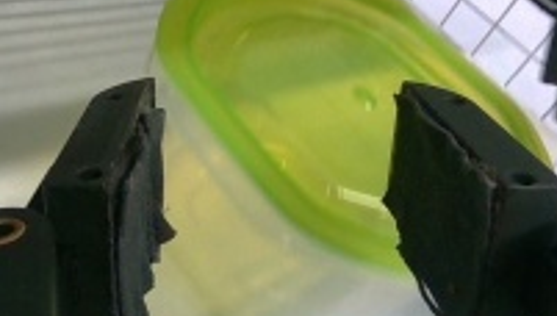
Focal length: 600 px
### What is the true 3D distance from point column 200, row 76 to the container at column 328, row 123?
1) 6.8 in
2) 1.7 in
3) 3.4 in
2)

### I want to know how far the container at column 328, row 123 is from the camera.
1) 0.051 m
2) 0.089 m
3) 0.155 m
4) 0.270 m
3)

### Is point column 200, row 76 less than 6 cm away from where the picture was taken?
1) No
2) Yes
1)

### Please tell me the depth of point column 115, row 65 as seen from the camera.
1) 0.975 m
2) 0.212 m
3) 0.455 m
2)

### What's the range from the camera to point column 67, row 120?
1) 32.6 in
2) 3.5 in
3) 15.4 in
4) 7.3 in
4)

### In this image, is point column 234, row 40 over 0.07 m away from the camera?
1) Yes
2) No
1)

